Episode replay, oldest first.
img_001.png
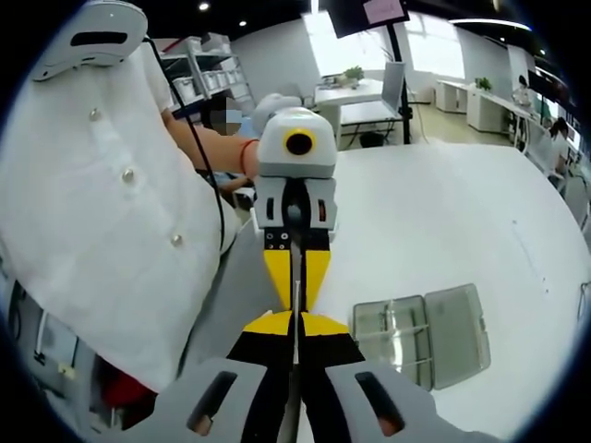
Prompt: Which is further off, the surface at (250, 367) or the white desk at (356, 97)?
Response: the white desk at (356, 97)

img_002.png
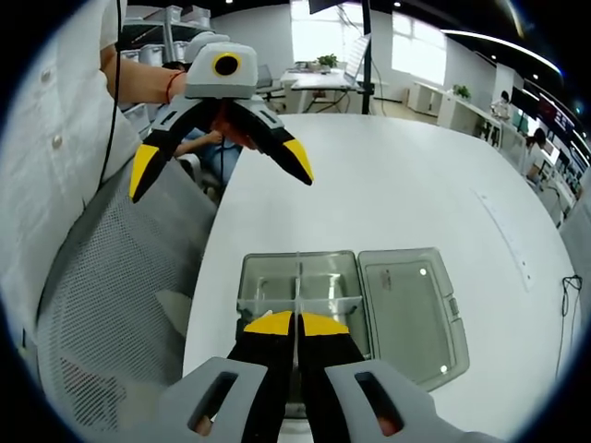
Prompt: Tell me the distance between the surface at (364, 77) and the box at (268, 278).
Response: 924 mm

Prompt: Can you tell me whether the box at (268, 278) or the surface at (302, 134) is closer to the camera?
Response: the box at (268, 278)

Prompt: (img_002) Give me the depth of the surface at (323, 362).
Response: 61 mm

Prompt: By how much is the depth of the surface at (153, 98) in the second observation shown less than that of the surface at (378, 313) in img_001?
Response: 99 mm

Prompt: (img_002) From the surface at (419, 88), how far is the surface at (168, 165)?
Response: 4754 mm

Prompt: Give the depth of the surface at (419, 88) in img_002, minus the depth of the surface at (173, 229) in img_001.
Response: 2612 mm

